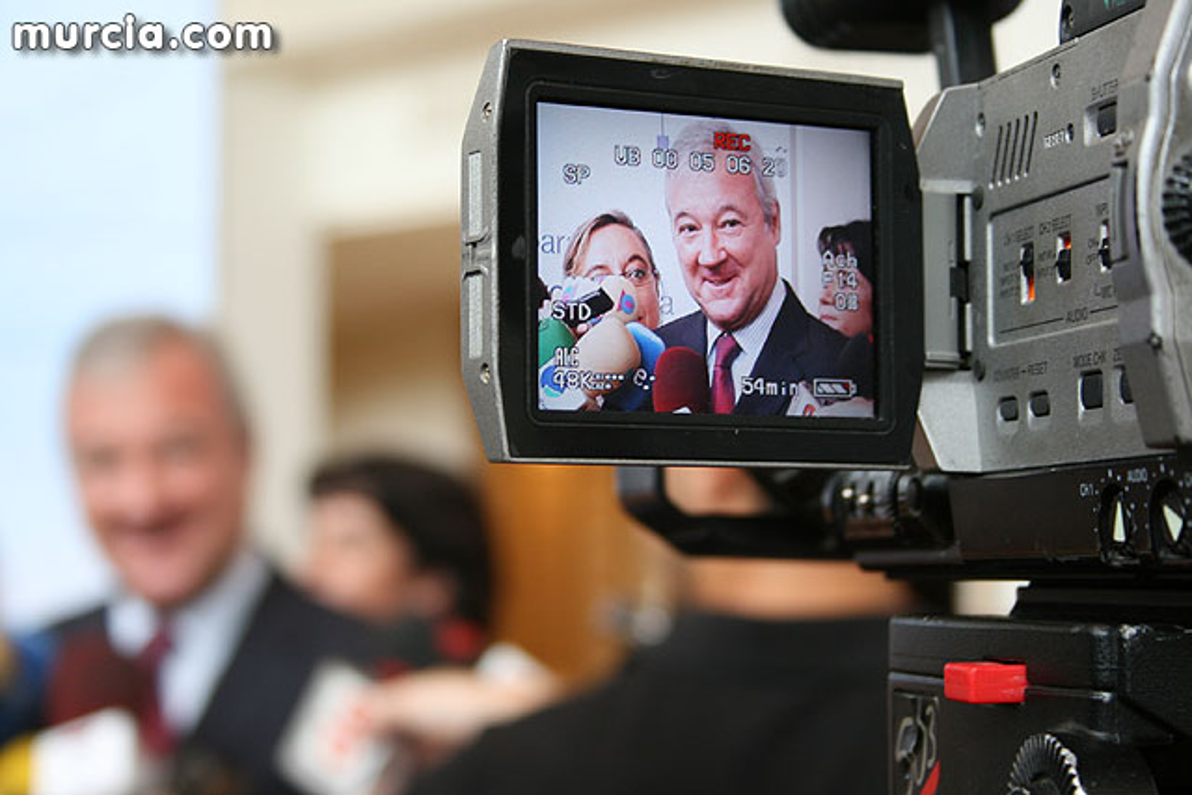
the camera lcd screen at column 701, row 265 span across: 6.0 centimeters
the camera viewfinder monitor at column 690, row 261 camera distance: 47.1 centimeters
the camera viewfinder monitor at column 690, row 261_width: 8.0 centimeters
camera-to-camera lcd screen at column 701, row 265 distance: 47.2 centimeters
